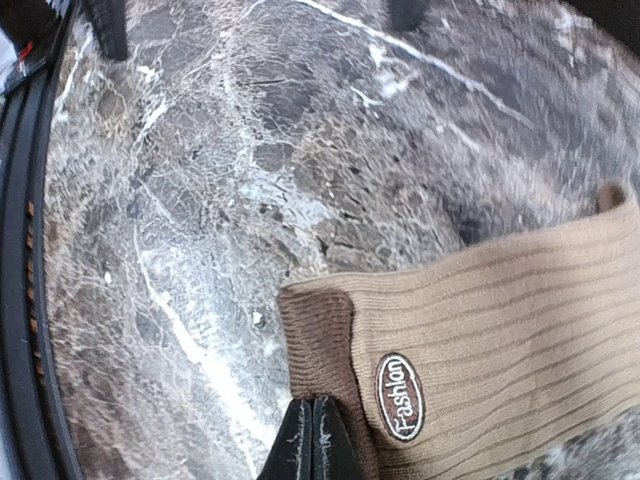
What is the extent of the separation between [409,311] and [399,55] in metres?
0.130

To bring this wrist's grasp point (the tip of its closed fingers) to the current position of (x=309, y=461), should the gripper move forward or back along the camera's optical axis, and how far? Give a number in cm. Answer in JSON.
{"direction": "back", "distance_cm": 2.9}

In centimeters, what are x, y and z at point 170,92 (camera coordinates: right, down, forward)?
(-7.9, -8.4, 17.1)

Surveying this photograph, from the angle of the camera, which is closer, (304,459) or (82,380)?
(304,459)

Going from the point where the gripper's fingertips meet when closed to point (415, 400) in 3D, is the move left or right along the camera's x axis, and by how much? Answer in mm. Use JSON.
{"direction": "right", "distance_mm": 32}

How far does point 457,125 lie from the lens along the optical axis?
134mm

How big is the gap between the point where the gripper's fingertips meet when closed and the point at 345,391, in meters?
0.012

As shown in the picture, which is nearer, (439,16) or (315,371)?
(315,371)

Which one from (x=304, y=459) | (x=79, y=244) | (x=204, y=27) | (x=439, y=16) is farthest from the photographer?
(x=204, y=27)

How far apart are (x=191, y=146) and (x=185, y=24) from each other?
129mm

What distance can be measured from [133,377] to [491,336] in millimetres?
128

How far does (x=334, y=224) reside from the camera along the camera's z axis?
0.407 feet

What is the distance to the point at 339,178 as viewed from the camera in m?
0.132

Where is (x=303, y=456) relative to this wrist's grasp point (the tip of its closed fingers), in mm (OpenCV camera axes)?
(-2, -4, -28)

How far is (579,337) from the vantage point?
0.293ft

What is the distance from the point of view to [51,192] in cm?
15.8

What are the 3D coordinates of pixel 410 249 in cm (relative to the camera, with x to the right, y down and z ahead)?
(3.5, 0.3, 11.6)

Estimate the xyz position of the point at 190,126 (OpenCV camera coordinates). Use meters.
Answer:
(-0.059, -0.056, 0.156)

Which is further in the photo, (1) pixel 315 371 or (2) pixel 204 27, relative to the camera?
(2) pixel 204 27

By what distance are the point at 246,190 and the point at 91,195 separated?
0.288ft

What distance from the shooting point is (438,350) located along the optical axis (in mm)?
99

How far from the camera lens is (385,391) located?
0.318ft

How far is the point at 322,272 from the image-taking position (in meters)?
0.118

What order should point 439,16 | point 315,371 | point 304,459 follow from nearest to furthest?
point 304,459
point 315,371
point 439,16

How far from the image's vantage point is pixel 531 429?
8.3 centimetres

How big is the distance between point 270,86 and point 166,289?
0.354ft
